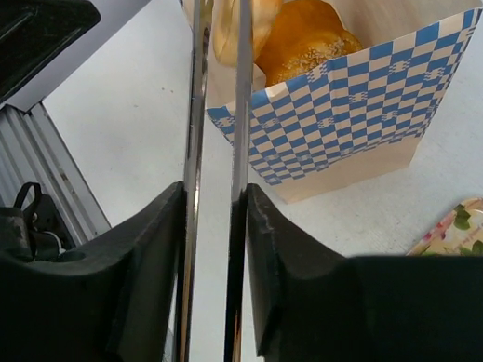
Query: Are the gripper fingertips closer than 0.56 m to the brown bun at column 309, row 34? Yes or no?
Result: yes
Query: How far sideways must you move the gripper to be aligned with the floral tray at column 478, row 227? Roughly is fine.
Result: right: 0.27 m
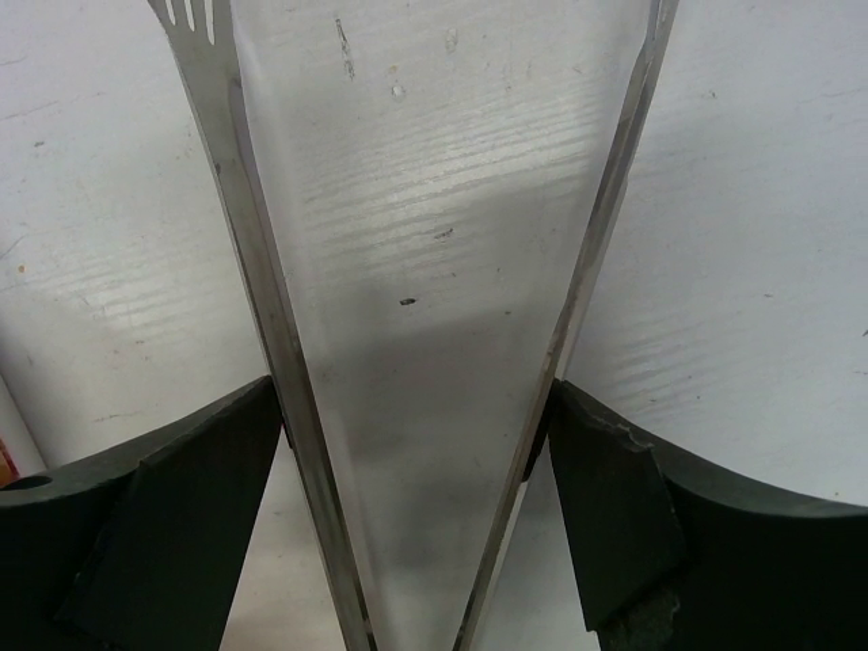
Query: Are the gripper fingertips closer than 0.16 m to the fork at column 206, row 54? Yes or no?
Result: yes
